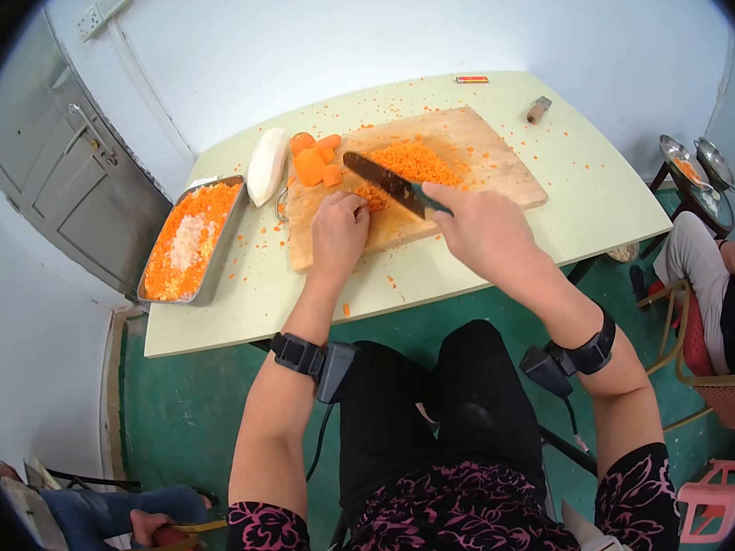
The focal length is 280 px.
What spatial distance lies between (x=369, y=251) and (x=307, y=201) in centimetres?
14.5

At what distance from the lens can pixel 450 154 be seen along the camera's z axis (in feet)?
1.340

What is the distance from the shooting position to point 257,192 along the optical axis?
1.431 ft

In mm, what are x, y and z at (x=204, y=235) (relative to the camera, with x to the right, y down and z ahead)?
(-275, -66, 415)

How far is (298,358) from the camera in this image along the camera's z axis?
0.930 feet

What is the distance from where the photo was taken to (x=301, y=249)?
1.235ft

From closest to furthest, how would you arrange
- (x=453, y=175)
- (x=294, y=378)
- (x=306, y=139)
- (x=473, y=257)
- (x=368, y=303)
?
(x=473, y=257)
(x=294, y=378)
(x=368, y=303)
(x=453, y=175)
(x=306, y=139)

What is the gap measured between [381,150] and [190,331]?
0.425 m

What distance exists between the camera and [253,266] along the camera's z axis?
40.8 centimetres

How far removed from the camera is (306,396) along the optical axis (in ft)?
0.949

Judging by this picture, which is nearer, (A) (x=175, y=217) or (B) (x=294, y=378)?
(B) (x=294, y=378)

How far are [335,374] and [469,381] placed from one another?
0.327m

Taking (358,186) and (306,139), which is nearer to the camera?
(358,186)

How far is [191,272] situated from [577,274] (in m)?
0.898

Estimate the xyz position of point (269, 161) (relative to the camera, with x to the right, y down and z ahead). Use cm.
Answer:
(-17.5, -19.9, 44.9)

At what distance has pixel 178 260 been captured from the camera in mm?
399

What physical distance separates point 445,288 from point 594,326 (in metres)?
0.180

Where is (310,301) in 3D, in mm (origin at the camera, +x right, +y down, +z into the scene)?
(-64, 29, 313)

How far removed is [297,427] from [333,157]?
40.9 centimetres

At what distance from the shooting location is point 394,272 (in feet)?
1.151

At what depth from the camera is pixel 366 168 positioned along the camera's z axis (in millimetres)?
355

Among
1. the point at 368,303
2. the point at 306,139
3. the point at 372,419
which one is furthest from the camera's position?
the point at 372,419

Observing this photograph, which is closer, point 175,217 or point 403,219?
point 403,219
